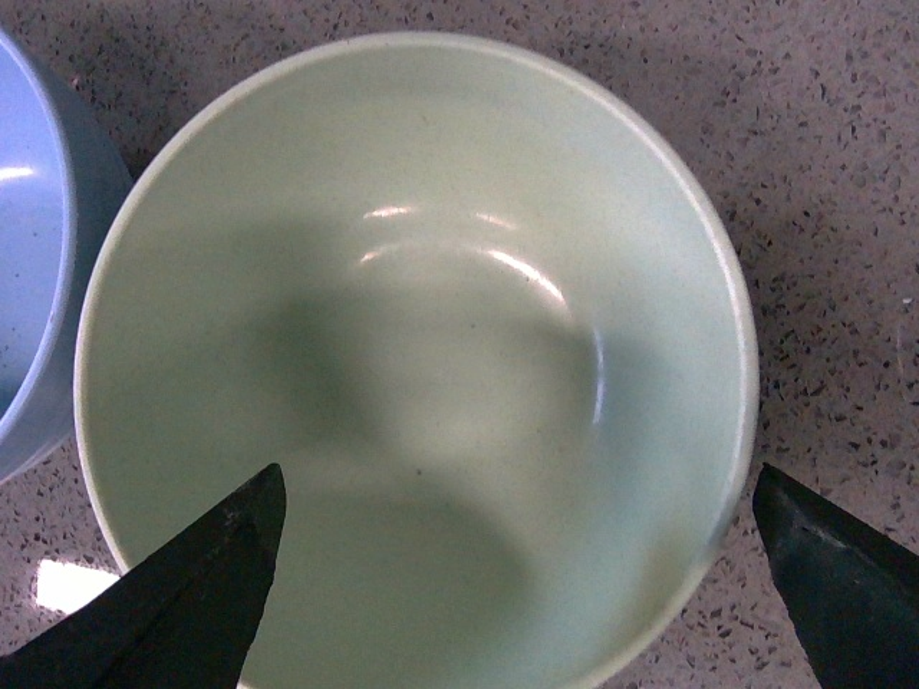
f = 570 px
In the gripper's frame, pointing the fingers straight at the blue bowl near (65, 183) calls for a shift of 9 centimeters left and 4 centimeters up.
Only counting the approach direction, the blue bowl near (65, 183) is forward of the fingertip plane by 4 centimeters.
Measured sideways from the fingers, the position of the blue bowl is 9 centimeters left.
